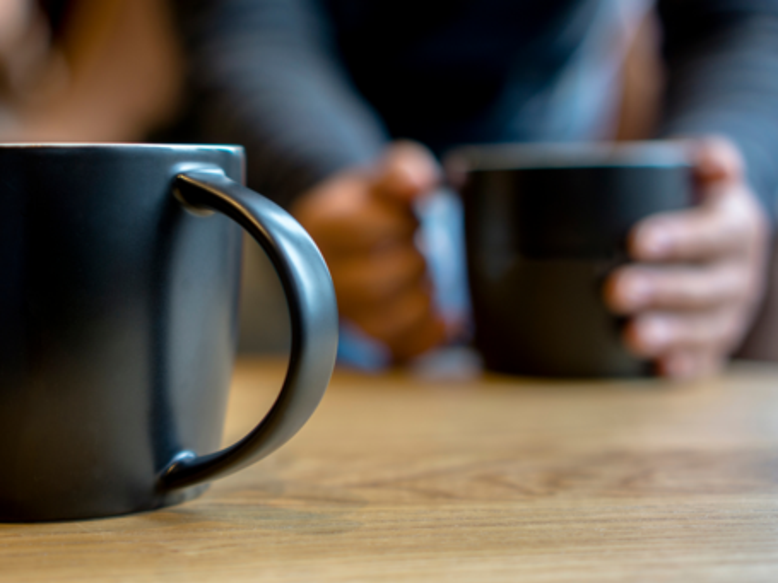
Query: Calculate the distance from the black ceramic mug at column 74, row 323 to the mug rim at column 50, row 146. (in millimeters)
Result: 44 millimetres
Query: Calculate the distance from the mug handle at column 303, row 323 to the spot at column 50, row 217. (in millimeters)
Result: 67 millimetres
Query: Calculate the distance from the spot at column 62, row 373 to the spot at column 182, row 250. (in millimeters)
Result: 43 millimetres
Query: Check whether the distance from the camera to the black ceramic mug at column 74, row 323 exceeds 500 millimetres.
Result: No
Query: Give me the range from the camera to the mug handle at column 303, row 323. (in millimeters)
Result: 321 millimetres
